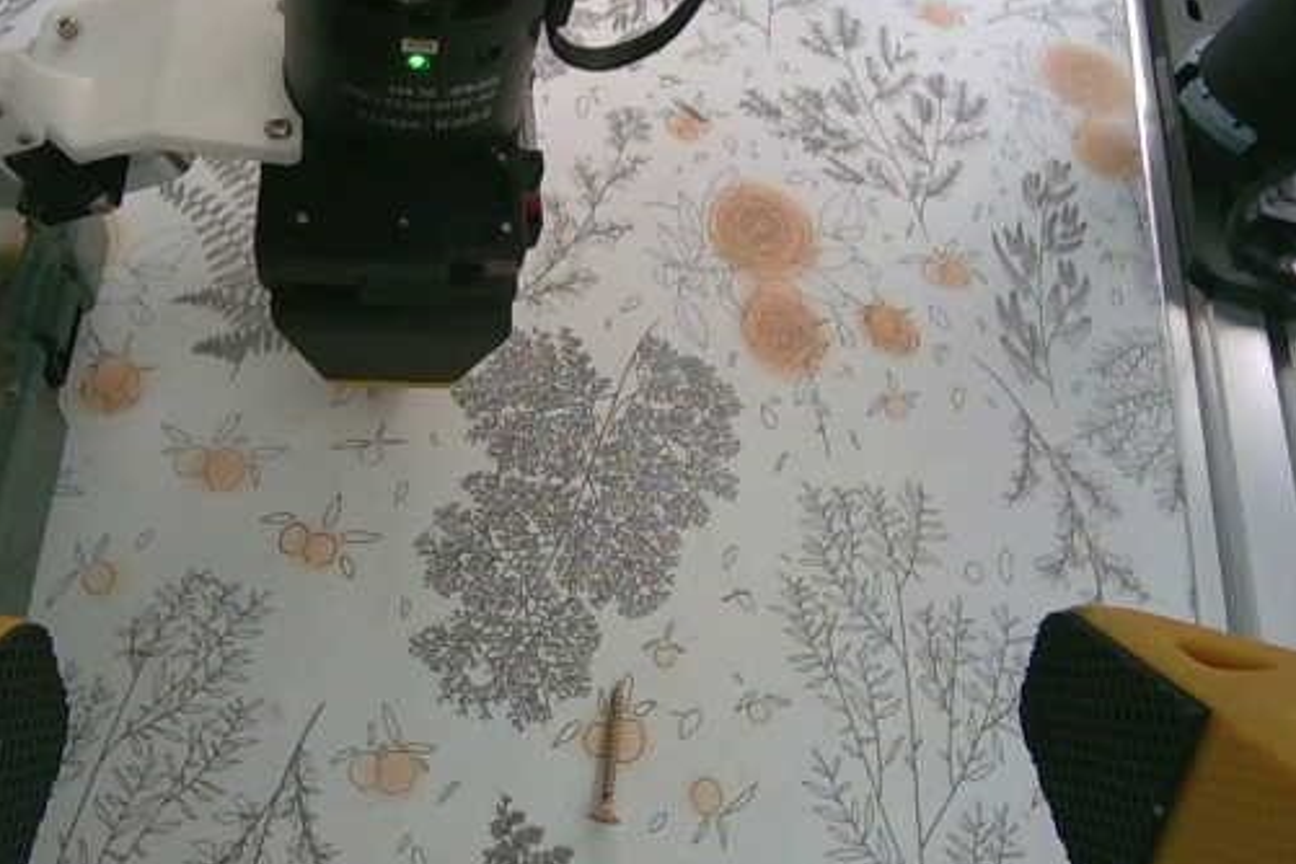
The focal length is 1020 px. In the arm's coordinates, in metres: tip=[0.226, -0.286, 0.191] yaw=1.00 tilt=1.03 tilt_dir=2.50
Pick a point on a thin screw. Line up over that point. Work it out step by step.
Thin screw: pixel (604, 813)
Going straight down, the gripper lands at: (468, 847)
Error right in the picture: about 0.034 m
Error up in the picture: about 0.008 m
Picture right, in the arm's axes = (cos(yaw), sin(yaw)) = (cos(1.00), sin(1.00)) = (0.540, 0.841)
Picture up, in the arm's axes = (-sin(yaw), cos(yaw)) = (-0.841, 0.540)
Move = error right * picture right + error up * picture up = 0.034 * (0.540, 0.841) + 0.008 * (-0.841, 0.540) = (0.012, 0.033) m
New position = tip + move = (0.226, -0.286) + (0.012, 0.033) = (0.238, -0.253) m
Length of the move = sqrt(0.012^2 + 0.033^2) = 0.035 m
Lined up already (within 0.02 m)? 0.035 >= 0.02, so no
